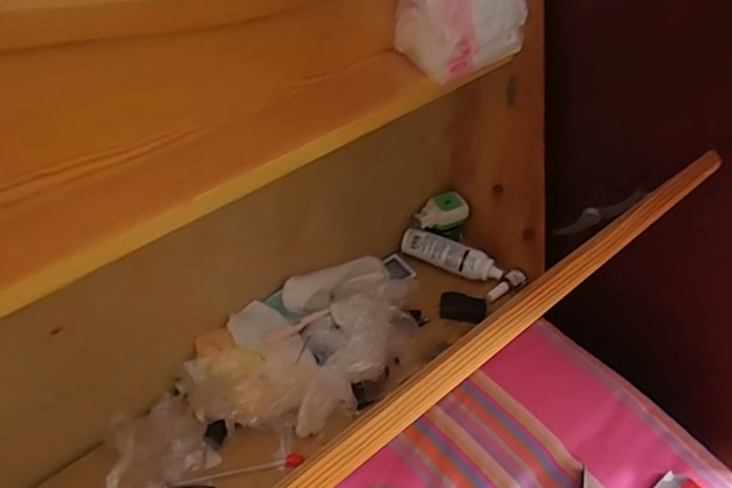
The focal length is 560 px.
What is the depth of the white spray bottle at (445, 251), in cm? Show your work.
Opposite edges: (402, 237), (503, 276)
True size ≈ 16.1 cm
Size in pixels = sqrt((503 - 402)^2 + (276 - 237)^2) = 108 px
Distance = focal length * true size / size in pixels = 560 * 16.1 / 108 = 83.5 cm
